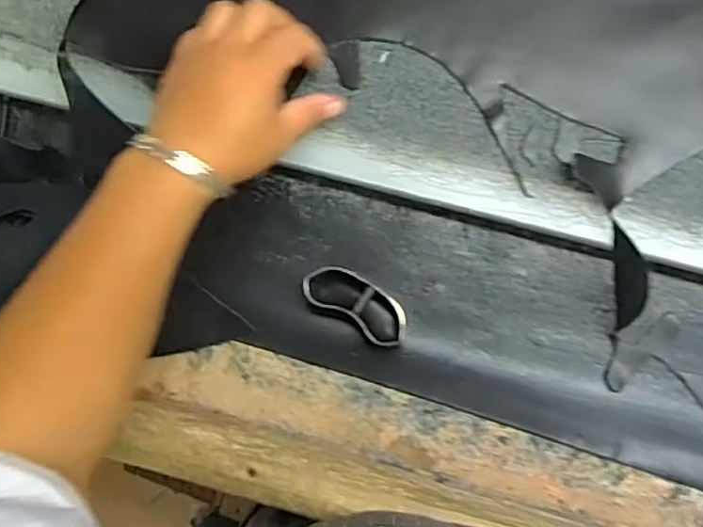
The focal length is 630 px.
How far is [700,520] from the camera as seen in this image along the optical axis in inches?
17.01

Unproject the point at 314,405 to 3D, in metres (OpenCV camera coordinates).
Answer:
(-0.027, 0.105, 0.472)

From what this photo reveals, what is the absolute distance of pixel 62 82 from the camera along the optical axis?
0.484 meters

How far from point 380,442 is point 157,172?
0.246 m

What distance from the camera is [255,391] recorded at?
48.2 centimetres

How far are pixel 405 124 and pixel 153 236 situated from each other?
192mm

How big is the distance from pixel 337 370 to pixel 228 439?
92 mm

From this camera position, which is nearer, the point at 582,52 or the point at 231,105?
the point at 231,105

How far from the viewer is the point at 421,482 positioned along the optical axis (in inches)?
17.75

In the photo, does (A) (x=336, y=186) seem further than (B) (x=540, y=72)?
Yes

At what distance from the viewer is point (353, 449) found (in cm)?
46.4

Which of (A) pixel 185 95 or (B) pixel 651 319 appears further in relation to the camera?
(B) pixel 651 319

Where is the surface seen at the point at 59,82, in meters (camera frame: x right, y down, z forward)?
(-0.221, -0.137, 0.485)

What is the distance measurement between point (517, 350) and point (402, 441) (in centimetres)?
10.8

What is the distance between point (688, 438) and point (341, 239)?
0.938ft

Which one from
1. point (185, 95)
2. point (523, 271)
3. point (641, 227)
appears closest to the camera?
point (185, 95)

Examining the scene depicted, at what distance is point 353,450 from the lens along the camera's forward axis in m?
0.463

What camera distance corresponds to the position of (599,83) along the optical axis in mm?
428

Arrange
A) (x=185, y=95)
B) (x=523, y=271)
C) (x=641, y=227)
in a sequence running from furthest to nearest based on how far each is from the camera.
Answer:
(x=523, y=271), (x=641, y=227), (x=185, y=95)

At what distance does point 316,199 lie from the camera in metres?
0.496

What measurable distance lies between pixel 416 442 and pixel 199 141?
259mm

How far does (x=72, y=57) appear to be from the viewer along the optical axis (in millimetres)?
477

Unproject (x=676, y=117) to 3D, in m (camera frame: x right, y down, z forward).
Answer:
(0.218, -0.098, 0.422)
